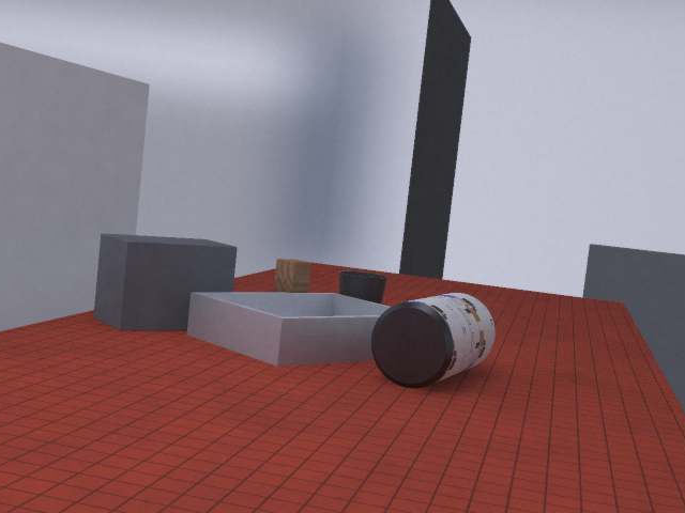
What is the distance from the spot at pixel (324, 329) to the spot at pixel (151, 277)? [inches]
6.7

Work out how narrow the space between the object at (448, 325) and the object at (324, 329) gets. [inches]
0.5

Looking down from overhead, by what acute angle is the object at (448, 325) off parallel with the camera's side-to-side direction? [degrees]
65

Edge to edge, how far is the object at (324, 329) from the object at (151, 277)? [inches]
0.4

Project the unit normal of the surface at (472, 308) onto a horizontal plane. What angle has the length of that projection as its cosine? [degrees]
51

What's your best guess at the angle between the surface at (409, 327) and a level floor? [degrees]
90

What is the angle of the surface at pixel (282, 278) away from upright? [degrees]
0

